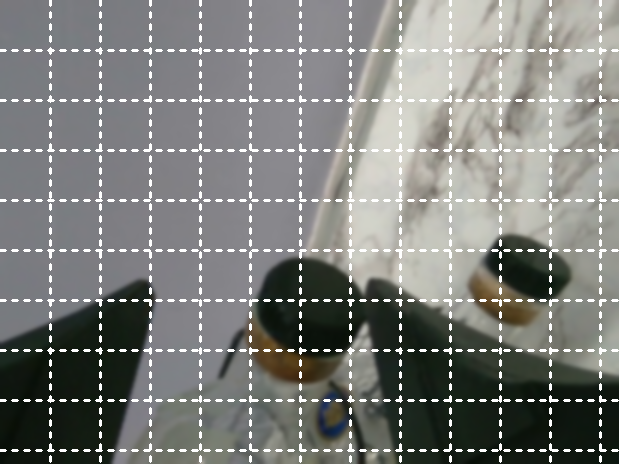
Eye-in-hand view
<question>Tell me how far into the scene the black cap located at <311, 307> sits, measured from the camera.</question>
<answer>~108 mm</answer>
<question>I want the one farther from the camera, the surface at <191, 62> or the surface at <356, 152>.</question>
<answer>the surface at <356, 152></answer>
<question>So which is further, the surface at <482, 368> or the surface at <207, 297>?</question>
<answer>the surface at <207, 297></answer>
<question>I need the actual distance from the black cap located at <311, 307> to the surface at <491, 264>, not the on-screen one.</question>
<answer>~92 mm</answer>
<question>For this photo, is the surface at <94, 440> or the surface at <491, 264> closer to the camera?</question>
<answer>the surface at <94, 440></answer>
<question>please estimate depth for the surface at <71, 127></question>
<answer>~290 mm</answer>
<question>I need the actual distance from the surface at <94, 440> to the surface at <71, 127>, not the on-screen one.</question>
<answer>~261 mm</answer>
